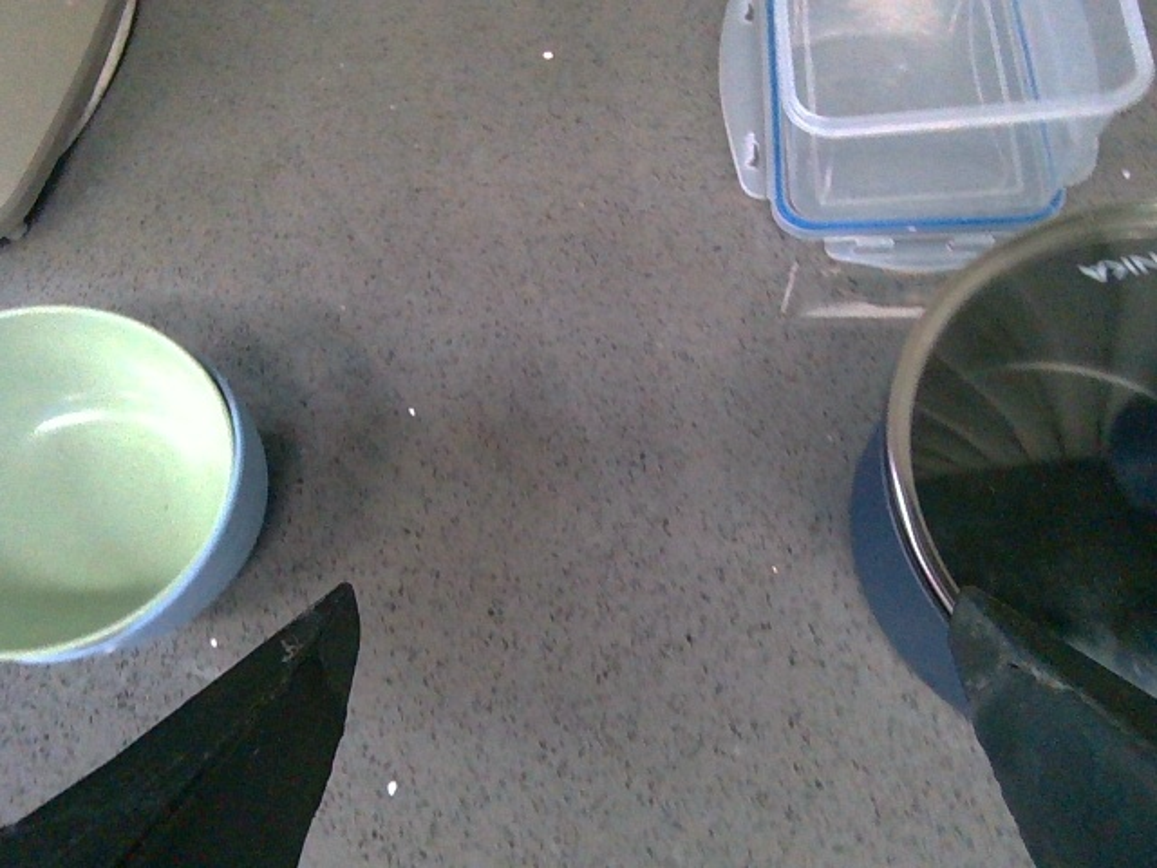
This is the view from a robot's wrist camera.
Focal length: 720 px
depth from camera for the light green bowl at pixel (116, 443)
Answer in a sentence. The light green bowl at pixel (116, 443) appears at a camera distance of 32.2 cm.
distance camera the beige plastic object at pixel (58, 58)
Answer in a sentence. The camera is separated from the beige plastic object at pixel (58, 58) by 43.3 cm.
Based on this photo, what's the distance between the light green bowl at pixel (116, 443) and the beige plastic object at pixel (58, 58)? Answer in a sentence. The estimated distance from the beige plastic object at pixel (58, 58) to the light green bowl at pixel (116, 443) is 28.0 cm.
